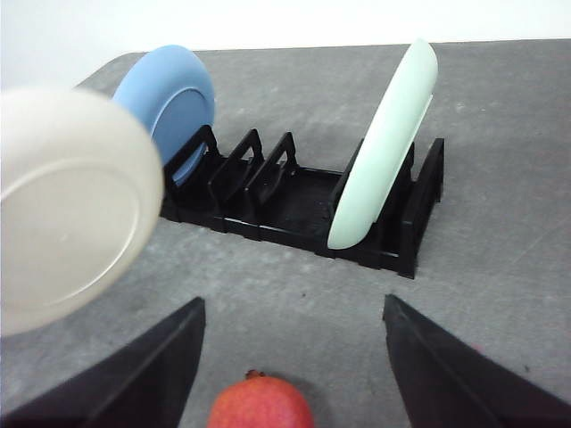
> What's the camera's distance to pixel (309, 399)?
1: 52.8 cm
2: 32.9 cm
2
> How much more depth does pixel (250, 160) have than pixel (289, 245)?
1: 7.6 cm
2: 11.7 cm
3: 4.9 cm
1
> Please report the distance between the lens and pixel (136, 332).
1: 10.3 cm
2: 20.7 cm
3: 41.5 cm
3
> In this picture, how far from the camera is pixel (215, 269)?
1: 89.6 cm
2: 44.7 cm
2
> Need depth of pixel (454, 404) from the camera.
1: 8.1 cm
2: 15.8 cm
1
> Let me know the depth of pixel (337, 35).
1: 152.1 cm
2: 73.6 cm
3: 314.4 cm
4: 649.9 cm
2
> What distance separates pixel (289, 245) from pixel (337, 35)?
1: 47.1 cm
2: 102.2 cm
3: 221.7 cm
1
